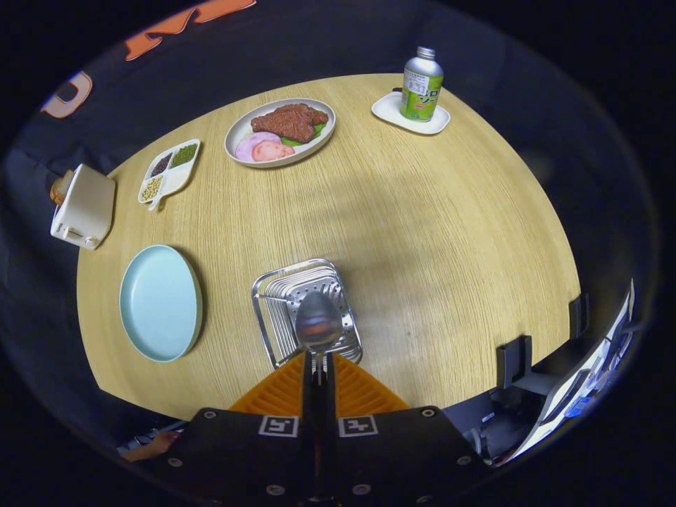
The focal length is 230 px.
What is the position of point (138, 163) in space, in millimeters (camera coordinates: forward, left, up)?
(419, 559, 311)

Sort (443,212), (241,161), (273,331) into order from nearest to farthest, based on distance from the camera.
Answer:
(273,331)
(443,212)
(241,161)

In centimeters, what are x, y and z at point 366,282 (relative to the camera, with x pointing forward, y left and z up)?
(27.4, -3.5, -3.9)

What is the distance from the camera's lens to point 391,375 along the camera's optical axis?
0.787ft

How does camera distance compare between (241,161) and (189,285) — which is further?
(241,161)

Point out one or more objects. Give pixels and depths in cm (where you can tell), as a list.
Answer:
- white toaster (84, 205)
- round wooden table (441, 232): 28.2 cm
- small white tray (389, 112): 34.6 cm
- spoon (317, 325)
- metal bottle (422, 84)
- wire cutlery holder (286, 310)

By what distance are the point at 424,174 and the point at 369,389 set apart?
319 millimetres

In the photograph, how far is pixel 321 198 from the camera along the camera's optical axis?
31.0 centimetres

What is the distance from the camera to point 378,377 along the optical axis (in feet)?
0.788

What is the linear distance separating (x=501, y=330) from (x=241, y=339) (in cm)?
35.2

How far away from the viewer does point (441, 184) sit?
300mm

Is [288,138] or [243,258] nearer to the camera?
[243,258]

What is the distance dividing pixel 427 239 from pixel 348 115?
11.76 inches

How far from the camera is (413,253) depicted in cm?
27.8

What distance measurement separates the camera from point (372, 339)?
25.5 centimetres

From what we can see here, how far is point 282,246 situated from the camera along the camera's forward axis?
29.5cm

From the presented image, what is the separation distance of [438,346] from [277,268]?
0.233m

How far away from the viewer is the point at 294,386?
3.73 inches
